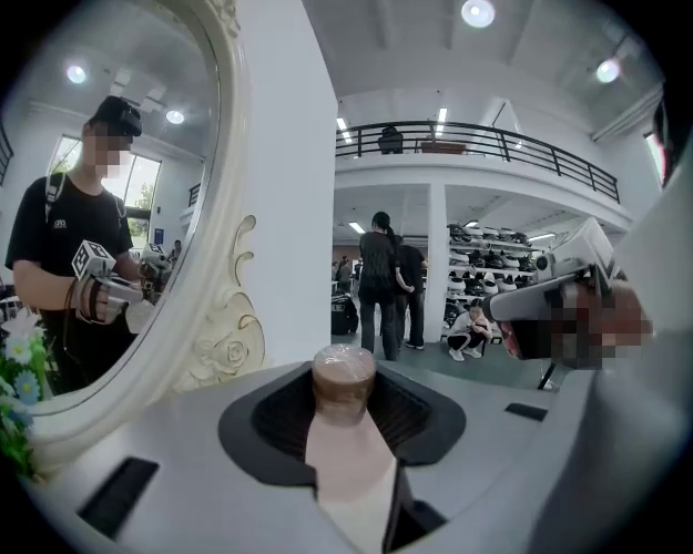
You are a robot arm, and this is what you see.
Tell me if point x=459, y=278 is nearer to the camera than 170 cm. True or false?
False

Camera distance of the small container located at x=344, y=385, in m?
About 0.084 m.

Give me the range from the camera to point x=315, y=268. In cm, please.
That's 60.0 cm.

